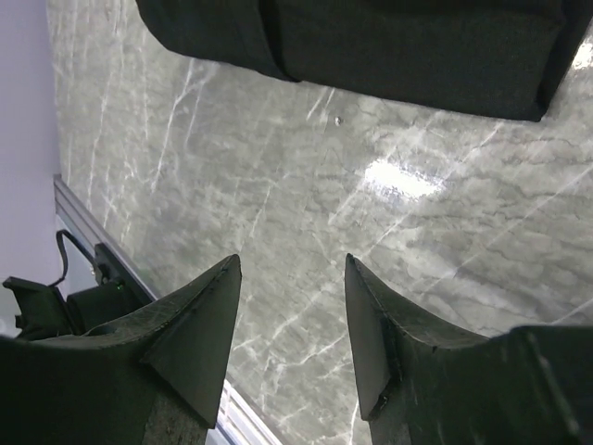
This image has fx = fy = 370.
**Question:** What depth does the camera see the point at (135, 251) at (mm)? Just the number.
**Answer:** 439

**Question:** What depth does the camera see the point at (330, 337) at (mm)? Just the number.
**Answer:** 240

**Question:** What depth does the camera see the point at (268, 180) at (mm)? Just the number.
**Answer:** 250

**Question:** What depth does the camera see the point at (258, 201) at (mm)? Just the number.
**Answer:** 261

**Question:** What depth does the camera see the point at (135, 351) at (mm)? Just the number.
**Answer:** 60

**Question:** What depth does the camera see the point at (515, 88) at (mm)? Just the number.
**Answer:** 135

